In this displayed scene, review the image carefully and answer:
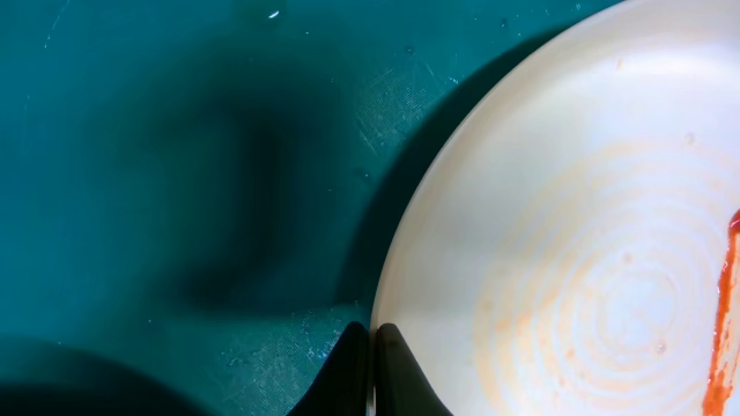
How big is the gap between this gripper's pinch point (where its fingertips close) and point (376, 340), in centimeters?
0.6

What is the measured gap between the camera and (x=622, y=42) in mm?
98

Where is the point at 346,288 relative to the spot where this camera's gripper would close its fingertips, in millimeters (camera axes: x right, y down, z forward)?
(-6, -11, 12)

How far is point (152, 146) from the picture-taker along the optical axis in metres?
0.093

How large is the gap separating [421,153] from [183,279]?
7.2 cm

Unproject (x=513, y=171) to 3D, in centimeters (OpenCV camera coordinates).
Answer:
(3.8, -1.0, 10.0)

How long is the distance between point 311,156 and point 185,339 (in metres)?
0.061

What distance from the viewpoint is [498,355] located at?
110 millimetres

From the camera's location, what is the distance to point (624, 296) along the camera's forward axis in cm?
11.6

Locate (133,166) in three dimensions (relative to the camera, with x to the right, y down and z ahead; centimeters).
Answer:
(-6.0, -1.1, 9.3)

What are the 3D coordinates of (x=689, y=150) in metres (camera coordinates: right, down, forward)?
(0.093, -0.017, 0.109)

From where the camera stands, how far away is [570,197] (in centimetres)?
10.4

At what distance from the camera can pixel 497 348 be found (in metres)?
0.109

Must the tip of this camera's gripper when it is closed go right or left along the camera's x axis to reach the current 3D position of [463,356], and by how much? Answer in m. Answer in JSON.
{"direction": "right", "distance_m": 0.027}

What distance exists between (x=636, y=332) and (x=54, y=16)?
0.183m

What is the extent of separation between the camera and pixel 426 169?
0.100 m

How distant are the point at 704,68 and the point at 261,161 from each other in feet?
0.411

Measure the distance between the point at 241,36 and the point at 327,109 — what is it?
2.7cm

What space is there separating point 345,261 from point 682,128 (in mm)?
104

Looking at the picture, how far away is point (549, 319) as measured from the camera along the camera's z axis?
4.38 inches

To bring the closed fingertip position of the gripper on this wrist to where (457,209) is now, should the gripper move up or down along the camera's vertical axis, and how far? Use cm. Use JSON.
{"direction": "up", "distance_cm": 3.4}

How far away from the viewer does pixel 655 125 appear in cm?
10.5
